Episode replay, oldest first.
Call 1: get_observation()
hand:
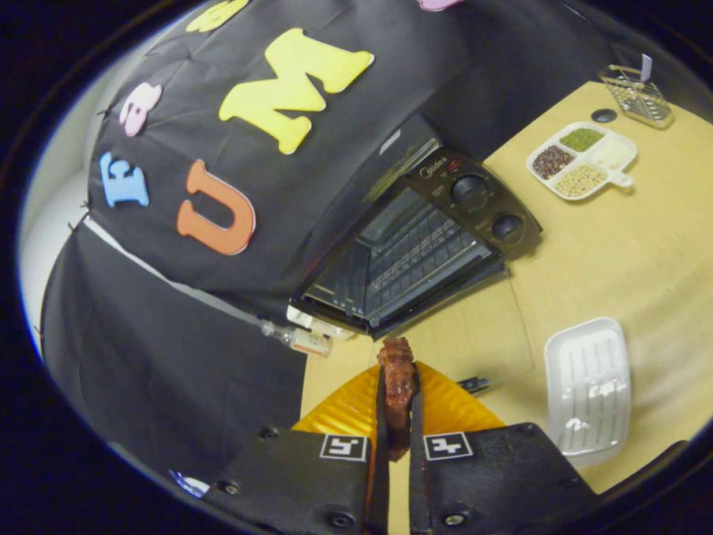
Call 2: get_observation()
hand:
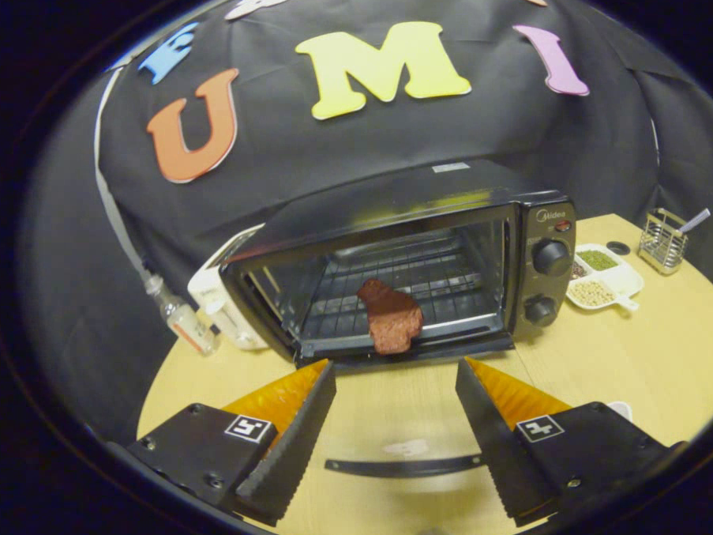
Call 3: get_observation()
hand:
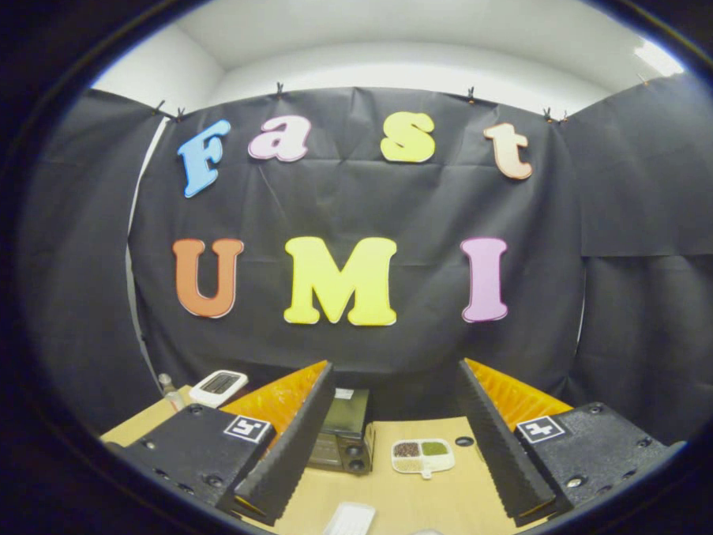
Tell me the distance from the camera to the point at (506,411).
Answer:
7.6 centimetres.
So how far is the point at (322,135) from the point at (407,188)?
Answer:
38.9 centimetres.
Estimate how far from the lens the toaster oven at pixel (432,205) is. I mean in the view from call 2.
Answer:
19.3 centimetres.
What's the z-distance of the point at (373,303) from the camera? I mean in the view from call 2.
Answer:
29.5 centimetres.
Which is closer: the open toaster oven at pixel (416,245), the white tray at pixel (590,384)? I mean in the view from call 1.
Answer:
The white tray.
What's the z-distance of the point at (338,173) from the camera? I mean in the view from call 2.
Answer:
51.1 centimetres.
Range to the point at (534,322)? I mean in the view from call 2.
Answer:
20.7 centimetres.
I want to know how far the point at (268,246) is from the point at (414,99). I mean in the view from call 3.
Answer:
83.9 centimetres.
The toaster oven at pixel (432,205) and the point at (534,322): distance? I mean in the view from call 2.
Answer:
17.2 centimetres.
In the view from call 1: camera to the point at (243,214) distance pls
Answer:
68.9 centimetres.
